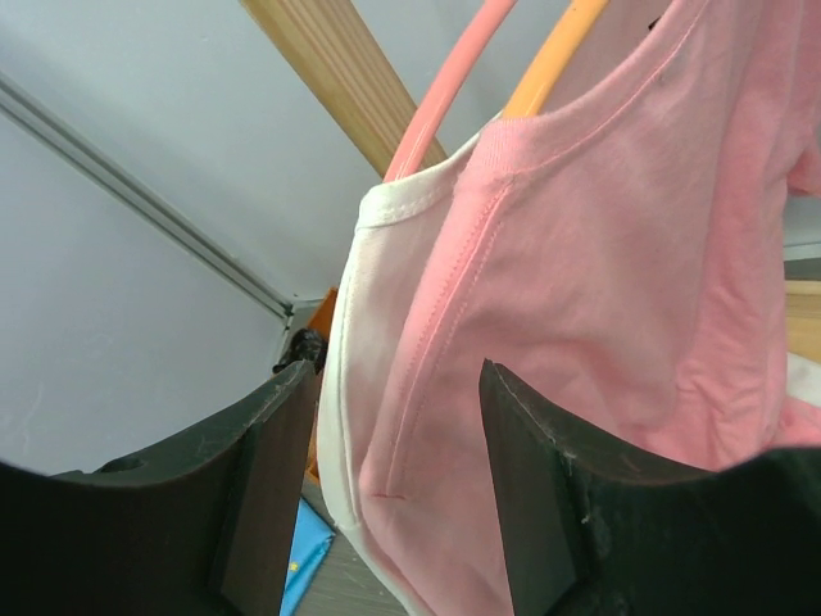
gripper has to go left to reach the wooden rod located at (323, 37)?
=> yes
What is the projected distance from the fingertips to the wooden rod located at (323, 37) along the approach direction (millimetres)? Digits only.
=> 169
